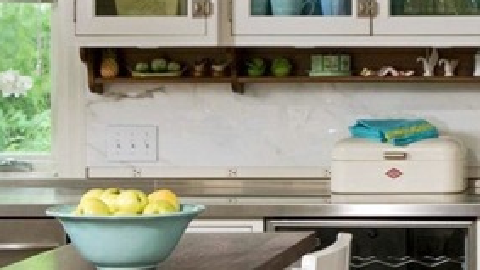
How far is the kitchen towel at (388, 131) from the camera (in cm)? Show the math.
Edge pixels: (349, 132), (439, 132)
Actual span ≈ 27.9 cm
Span in pixels = 439 − 349 = 90 px
Focal length ≈ 1610 px
Depth = focal length × actual span / span in pixels = 1610 × 27.9 / 90 = 499.1 cm
